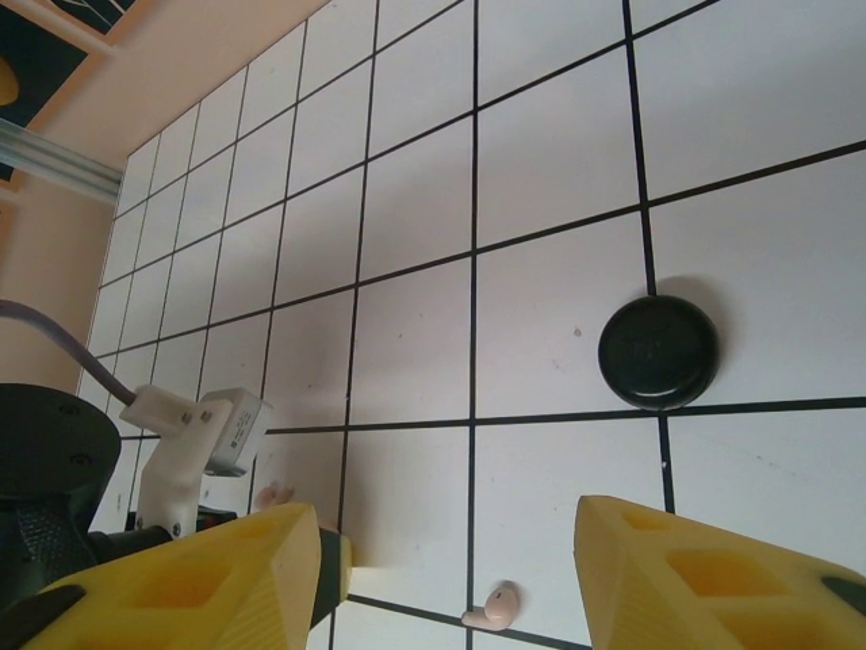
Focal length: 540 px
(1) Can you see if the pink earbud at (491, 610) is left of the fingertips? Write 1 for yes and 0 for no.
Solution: 0
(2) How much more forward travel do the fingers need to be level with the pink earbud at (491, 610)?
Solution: 9.9 centimetres or so.
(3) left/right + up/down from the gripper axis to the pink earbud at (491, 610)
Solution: Shift 2.6 centimetres right and 16.0 centimetres down.
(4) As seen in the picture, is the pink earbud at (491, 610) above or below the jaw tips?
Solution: In the picture, the pink earbud at (491, 610) is below the jaw tips.
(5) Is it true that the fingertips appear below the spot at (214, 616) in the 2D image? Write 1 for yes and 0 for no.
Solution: 0.
